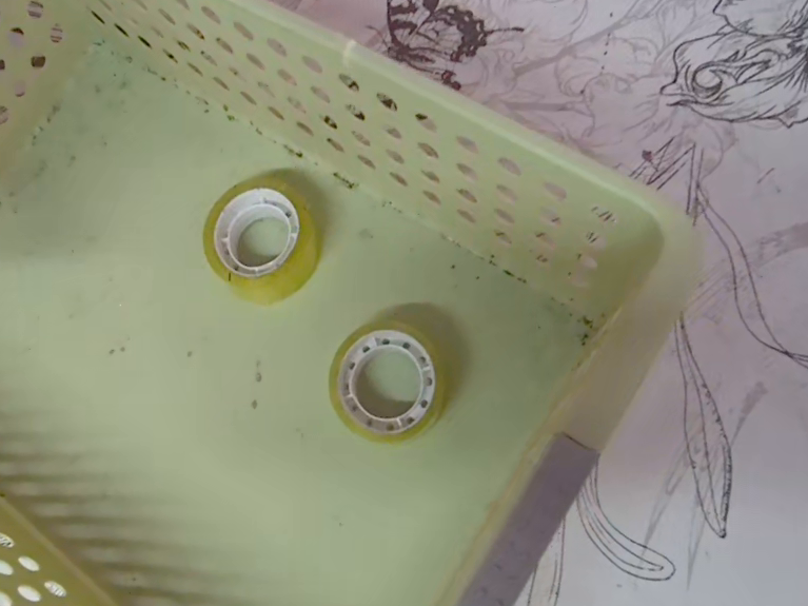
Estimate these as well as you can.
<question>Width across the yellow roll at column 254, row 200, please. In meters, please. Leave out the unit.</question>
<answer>0.044</answer>
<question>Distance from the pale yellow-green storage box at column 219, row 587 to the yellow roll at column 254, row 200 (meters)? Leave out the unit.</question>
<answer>0.146</answer>
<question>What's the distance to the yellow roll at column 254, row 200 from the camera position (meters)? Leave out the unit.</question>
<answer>0.297</answer>
